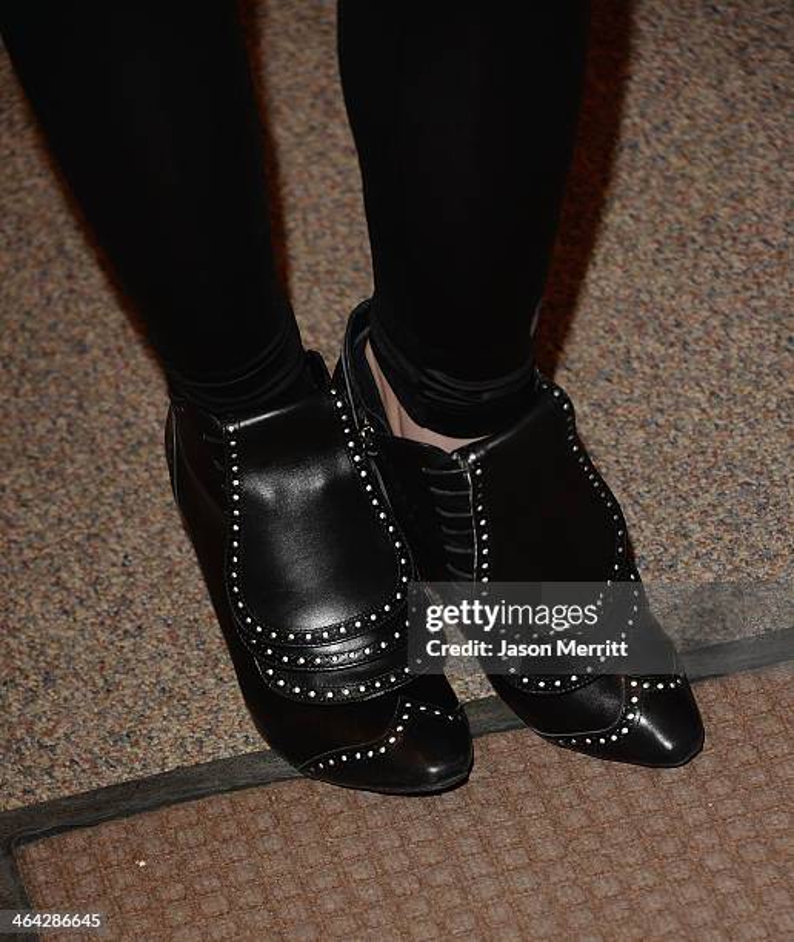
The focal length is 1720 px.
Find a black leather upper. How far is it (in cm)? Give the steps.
Location: (533, 542)
Edges: (362, 307), (676, 764)
Size in pixels = √((676 − 362)² + (764 − 307)²) = 554 px
True size ≈ 24.0 cm
Depth = focal length × true size / size in pixels = 1720 × 24.0 / 554 = 74.5 cm
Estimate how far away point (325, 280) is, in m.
0.985
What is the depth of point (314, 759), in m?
0.764
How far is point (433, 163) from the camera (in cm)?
63.7
